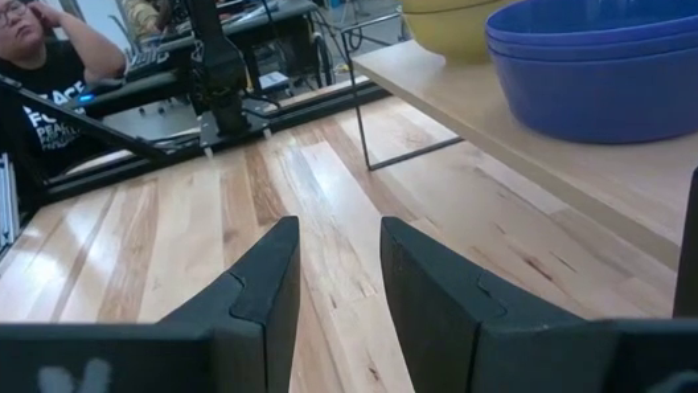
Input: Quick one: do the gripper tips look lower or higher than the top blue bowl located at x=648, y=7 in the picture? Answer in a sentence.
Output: In the picture, the gripper tips appear lower than the top blue bowl located at x=648, y=7.
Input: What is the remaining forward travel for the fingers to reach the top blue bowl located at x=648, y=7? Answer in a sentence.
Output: It's 6.4 inches.
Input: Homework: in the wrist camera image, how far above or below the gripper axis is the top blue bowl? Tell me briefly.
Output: A correction of 2.0 inches up.
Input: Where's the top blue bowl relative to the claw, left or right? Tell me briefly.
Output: Should be right.
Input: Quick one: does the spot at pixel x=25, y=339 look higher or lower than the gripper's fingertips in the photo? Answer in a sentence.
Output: In the photo, the spot at pixel x=25, y=339 appears lower than the gripper's fingertips.
